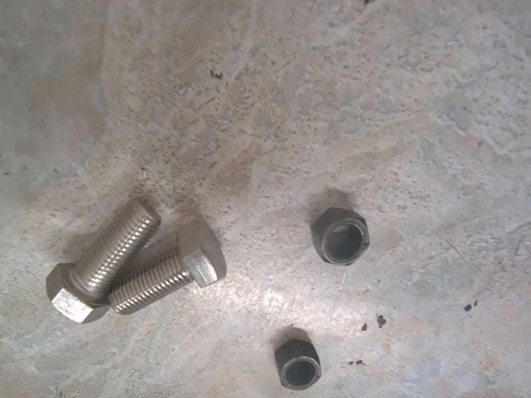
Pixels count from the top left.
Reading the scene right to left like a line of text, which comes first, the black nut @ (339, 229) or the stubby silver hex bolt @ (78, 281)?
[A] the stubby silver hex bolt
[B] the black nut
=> [B] the black nut
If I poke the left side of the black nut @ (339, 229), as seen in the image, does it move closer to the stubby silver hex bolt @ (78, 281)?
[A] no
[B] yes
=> [A] no
